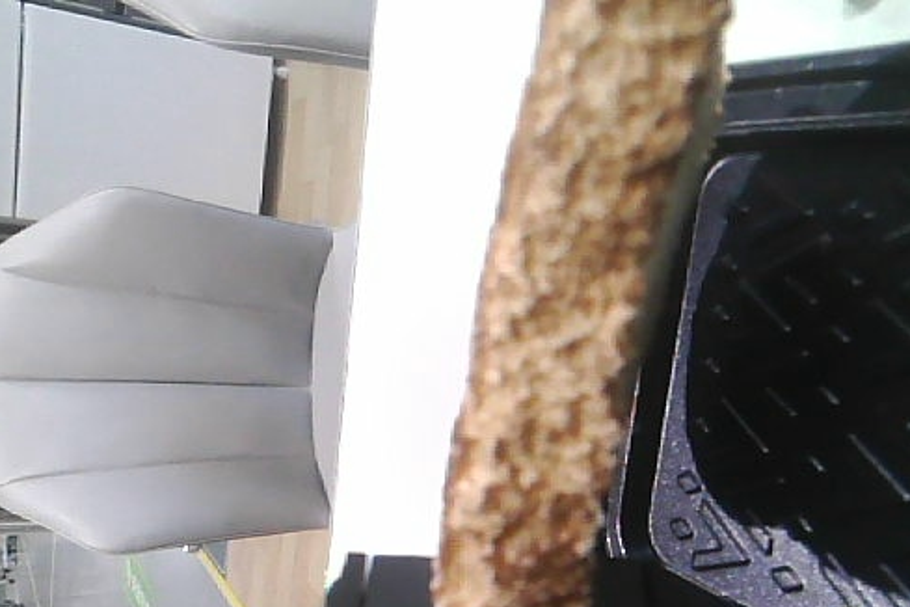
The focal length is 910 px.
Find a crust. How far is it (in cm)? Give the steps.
Pixel: (555, 375)
Endpoints: (457, 414), (620, 454)
Apparent size = sqrt((620 - 457)**2 + (454 - 414)**2) = 168 px
True size ~ 1.5 cm
Depth = focal length * true size / apparent size = 910 * 1.5 / 168 = 8.1 cm
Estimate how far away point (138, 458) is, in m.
1.272
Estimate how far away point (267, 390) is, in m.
1.386
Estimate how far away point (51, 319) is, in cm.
125.3
